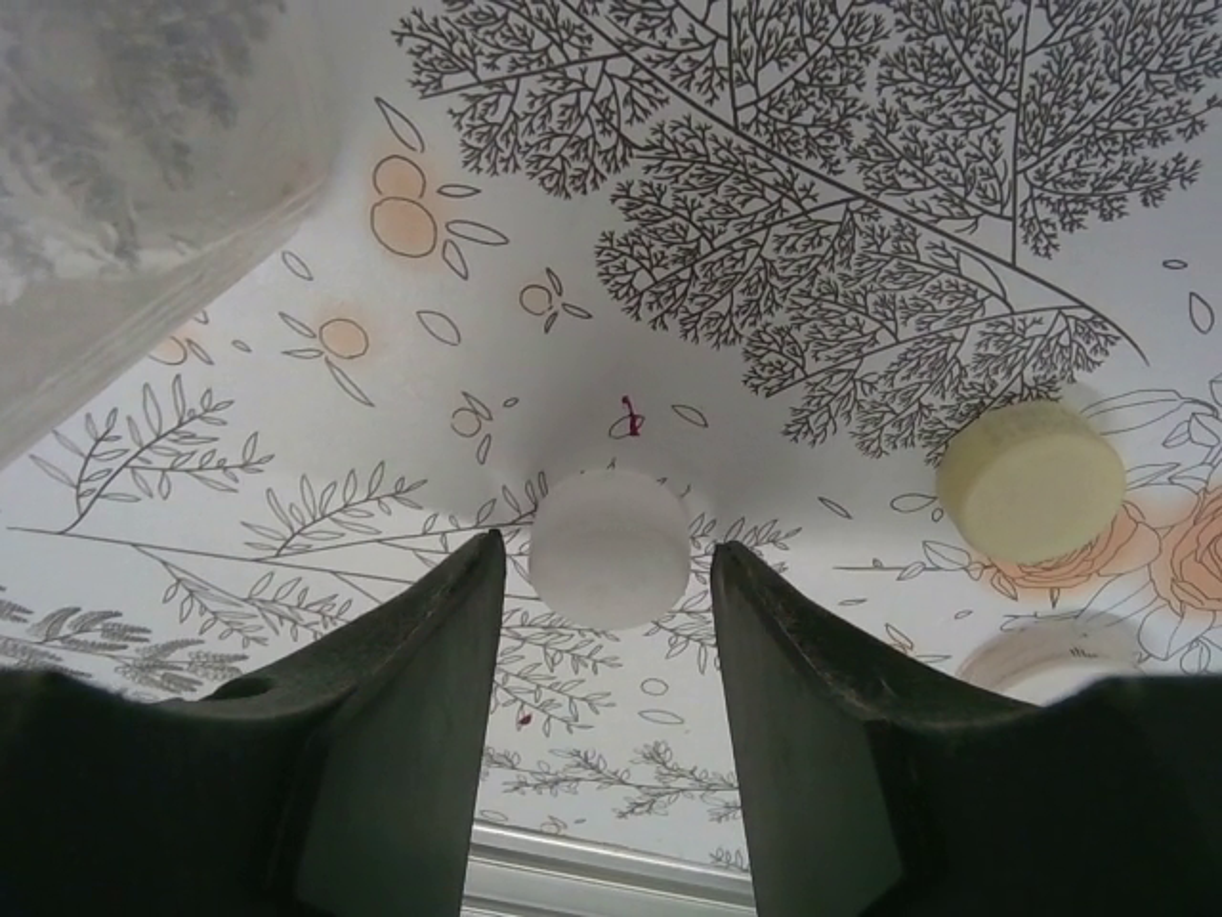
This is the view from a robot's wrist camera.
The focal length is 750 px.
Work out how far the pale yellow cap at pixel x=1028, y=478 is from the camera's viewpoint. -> 13.3 cm
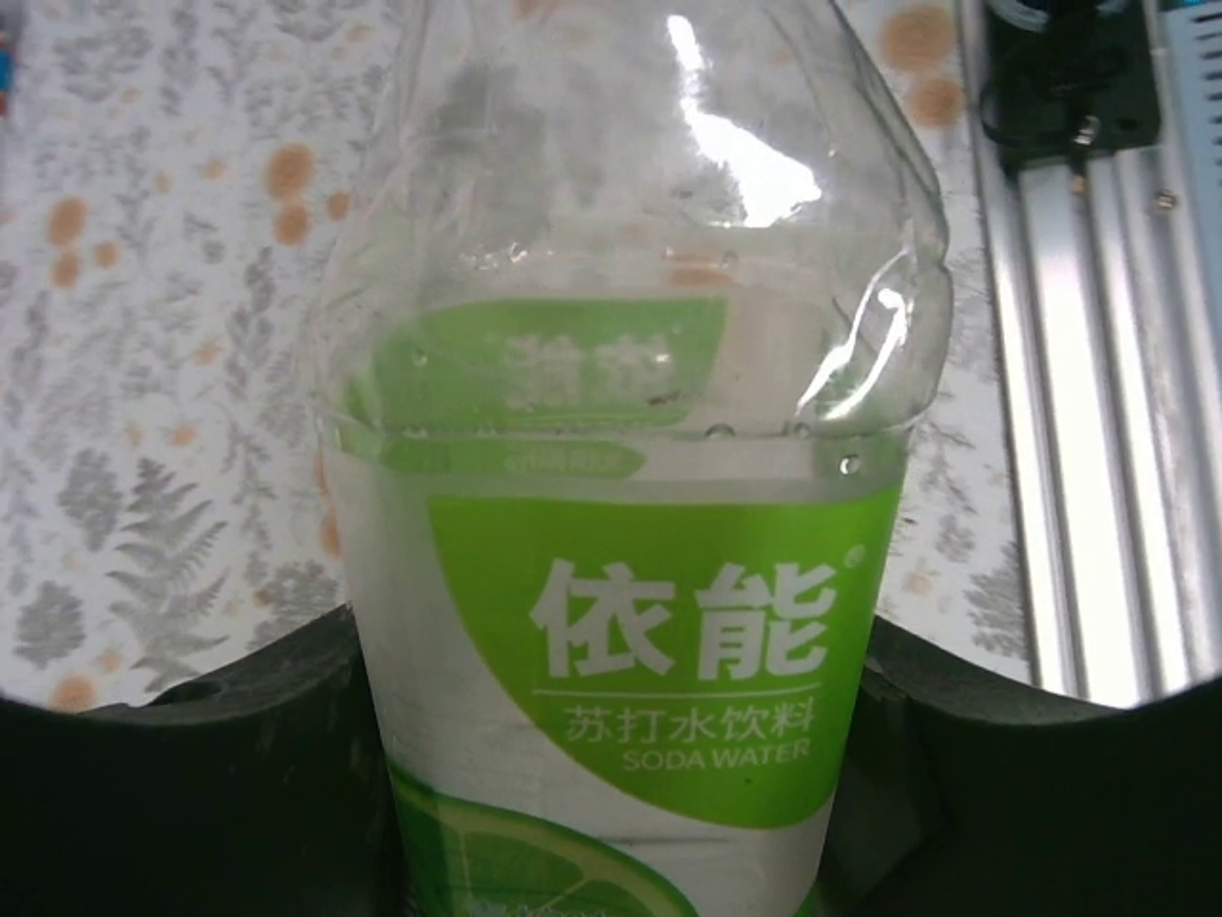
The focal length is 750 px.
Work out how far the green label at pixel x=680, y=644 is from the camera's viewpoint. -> 6.6 cm
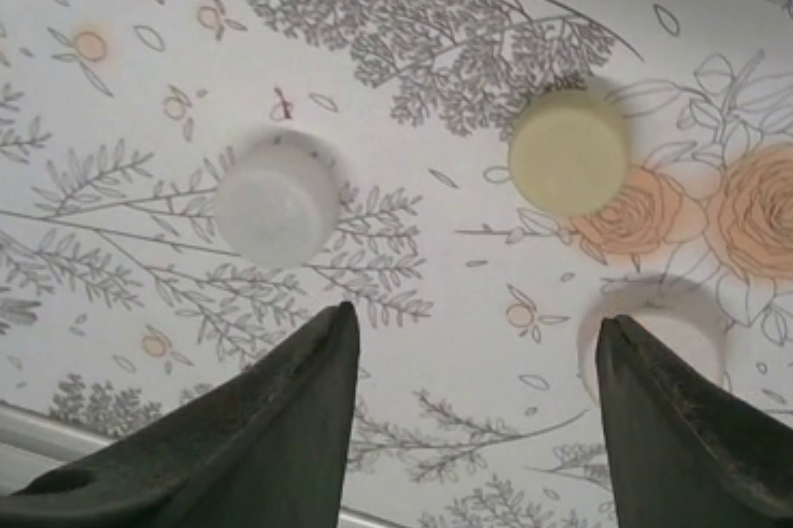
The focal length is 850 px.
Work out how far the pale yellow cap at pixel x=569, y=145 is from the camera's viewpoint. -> 20.4 cm
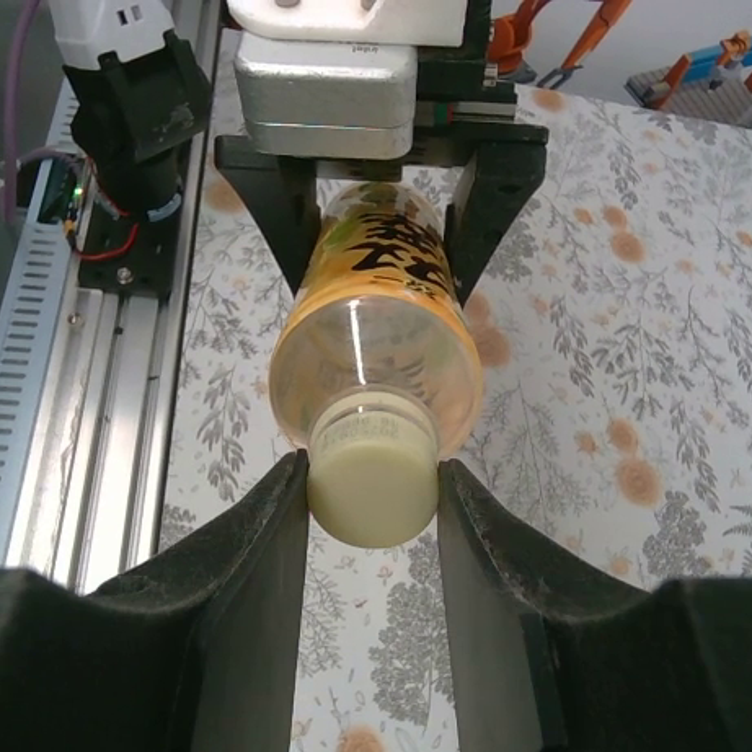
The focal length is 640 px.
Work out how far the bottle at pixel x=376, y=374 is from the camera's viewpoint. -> 17.3 cm
